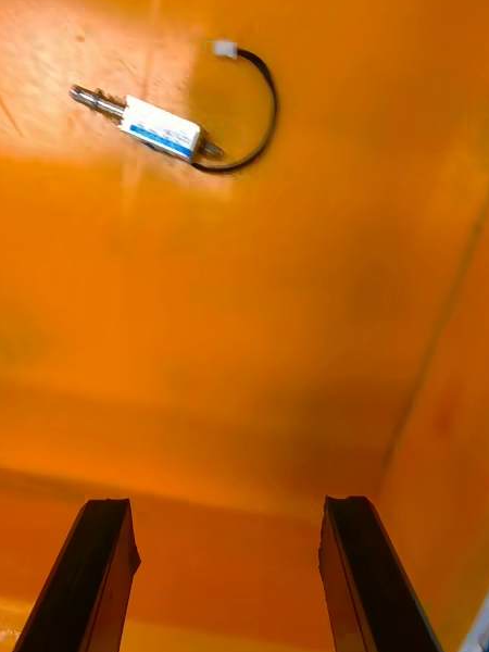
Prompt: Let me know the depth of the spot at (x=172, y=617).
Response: approx. 0.182 meters

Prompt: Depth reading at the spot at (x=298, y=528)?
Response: approx. 0.242 meters

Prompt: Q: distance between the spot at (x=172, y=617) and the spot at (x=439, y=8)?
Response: approx. 0.268 meters

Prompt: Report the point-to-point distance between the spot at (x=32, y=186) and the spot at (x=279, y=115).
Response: approx. 0.110 meters

